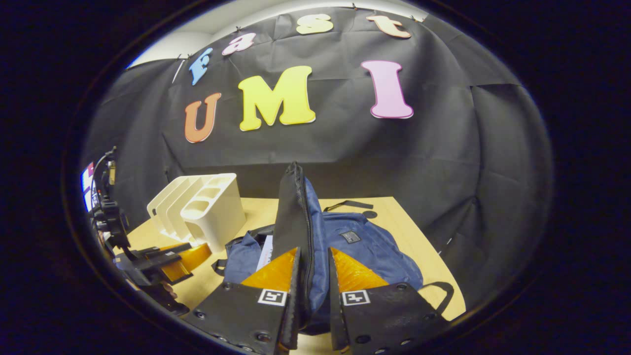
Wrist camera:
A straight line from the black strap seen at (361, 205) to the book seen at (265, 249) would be 0.404 m long.
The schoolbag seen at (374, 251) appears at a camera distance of 0.288 m.
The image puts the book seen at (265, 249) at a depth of 0.326 m.
